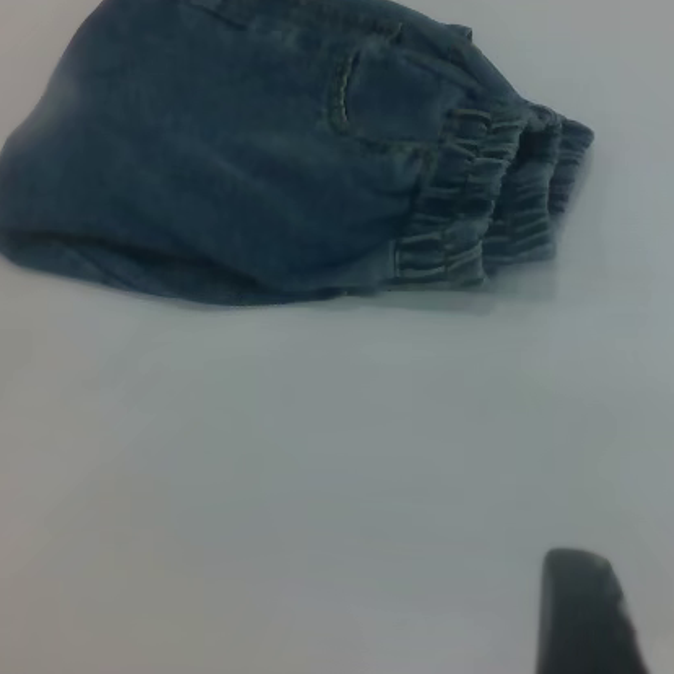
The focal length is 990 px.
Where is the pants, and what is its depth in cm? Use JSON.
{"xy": [251, 166], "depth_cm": 54.3}
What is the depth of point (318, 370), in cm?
48.4
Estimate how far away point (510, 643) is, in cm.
40.9
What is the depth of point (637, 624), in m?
0.104
